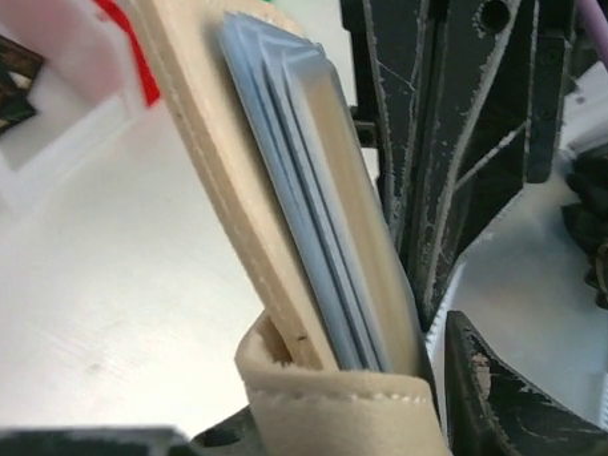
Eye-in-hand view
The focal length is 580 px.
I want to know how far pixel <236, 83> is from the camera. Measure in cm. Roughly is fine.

7 cm

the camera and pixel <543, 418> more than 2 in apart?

yes

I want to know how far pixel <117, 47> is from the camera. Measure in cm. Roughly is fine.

40 cm

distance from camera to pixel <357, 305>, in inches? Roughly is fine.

3 in

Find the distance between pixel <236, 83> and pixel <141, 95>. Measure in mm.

389 mm

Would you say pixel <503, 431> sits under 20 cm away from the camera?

yes

